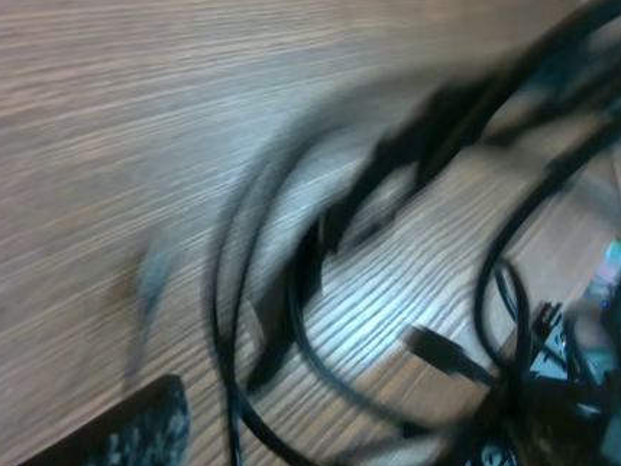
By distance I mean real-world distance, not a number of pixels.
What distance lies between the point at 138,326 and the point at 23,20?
144 millimetres

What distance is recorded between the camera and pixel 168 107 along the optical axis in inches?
10.02

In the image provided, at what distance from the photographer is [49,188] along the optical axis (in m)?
0.217

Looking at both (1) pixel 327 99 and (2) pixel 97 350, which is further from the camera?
(1) pixel 327 99

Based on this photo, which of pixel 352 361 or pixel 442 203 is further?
pixel 442 203

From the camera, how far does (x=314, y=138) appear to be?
0.319 m

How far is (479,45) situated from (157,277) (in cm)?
40.8

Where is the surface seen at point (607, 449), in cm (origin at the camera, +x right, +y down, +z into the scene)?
(4.1, 3.0, 6.1)

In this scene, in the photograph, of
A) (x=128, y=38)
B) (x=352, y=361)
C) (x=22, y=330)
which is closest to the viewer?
(x=22, y=330)

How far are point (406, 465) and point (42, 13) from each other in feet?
1.202

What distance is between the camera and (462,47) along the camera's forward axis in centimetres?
45.5

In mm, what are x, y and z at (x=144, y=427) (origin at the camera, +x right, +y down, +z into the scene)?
(-26, 31, 78)

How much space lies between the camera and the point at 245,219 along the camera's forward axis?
280 millimetres

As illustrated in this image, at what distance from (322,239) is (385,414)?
0.471 ft

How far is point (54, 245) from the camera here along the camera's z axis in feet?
0.708

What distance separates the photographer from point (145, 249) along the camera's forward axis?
0.792 feet

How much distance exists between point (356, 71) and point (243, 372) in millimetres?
227

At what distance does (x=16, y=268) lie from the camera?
0.678ft

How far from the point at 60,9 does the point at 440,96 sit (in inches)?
12.05

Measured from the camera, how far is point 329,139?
0.328 m

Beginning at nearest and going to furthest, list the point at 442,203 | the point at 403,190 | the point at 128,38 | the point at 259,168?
the point at 128,38
the point at 259,168
the point at 403,190
the point at 442,203

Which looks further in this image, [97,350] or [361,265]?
[361,265]

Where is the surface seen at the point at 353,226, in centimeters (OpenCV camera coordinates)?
(3.2, -0.5, 33.8)
